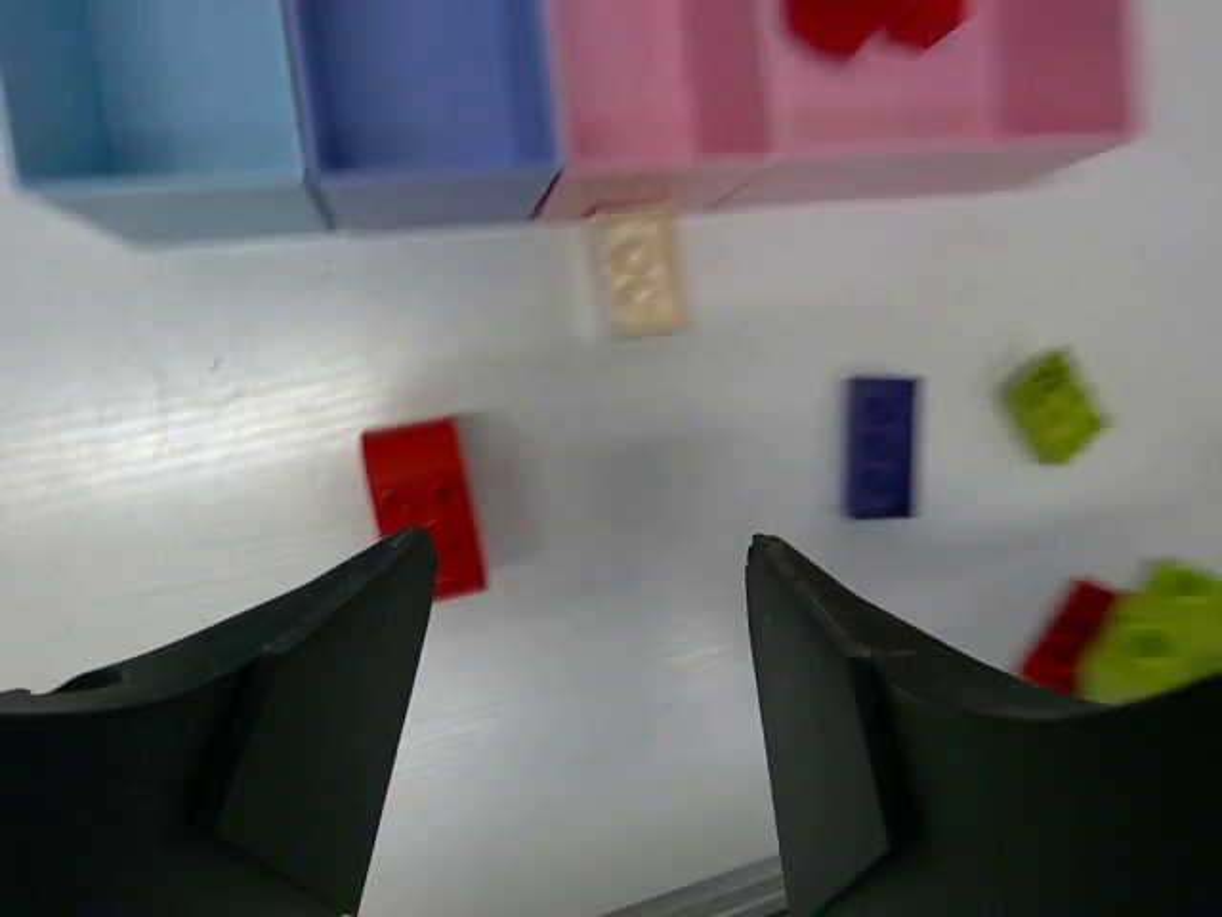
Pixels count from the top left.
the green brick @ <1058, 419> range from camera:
0.346 meters
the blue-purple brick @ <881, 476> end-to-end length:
0.063 meters
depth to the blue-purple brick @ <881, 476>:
0.337 meters
